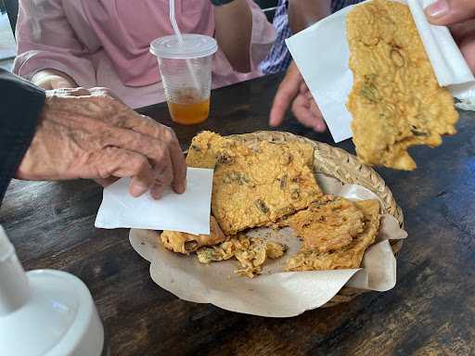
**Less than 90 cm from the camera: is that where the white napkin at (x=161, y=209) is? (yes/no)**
yes

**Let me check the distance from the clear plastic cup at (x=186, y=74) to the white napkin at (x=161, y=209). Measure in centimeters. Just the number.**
26.7

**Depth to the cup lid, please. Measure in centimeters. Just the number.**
79.5

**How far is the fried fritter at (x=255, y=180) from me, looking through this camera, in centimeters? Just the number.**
71.0

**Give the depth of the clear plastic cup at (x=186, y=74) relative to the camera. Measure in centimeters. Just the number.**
82.9

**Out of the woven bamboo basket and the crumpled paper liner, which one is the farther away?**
woven bamboo basket

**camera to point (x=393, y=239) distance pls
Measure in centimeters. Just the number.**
62.7

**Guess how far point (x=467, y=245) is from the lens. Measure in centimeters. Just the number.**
65.1

